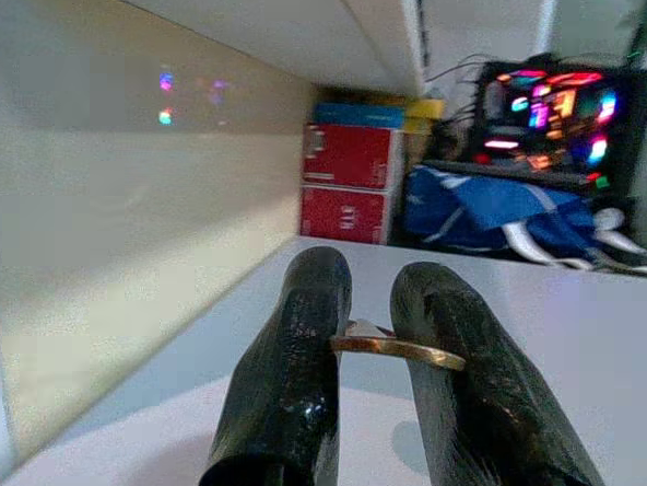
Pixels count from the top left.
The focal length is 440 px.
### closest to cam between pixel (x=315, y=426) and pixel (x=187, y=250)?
pixel (x=315, y=426)

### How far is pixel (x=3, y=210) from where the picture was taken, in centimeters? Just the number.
25.0

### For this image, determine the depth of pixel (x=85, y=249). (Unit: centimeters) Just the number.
31.4

